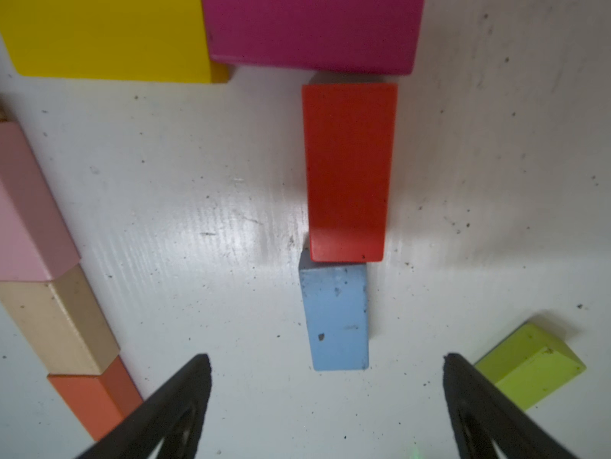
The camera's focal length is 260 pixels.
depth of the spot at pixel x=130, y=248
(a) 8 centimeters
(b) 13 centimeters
b
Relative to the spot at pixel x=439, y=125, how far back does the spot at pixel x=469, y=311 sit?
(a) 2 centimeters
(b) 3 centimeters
b
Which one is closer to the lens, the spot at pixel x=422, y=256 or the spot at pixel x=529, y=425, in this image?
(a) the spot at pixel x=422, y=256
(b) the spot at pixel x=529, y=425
b
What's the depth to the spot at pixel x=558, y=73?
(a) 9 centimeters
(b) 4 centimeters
a
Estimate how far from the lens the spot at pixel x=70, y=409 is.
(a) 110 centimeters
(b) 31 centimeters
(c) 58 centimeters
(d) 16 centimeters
d
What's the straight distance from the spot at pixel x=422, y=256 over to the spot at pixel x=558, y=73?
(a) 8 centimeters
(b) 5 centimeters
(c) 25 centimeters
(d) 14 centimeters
a
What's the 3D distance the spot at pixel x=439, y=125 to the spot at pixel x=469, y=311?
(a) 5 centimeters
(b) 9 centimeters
b
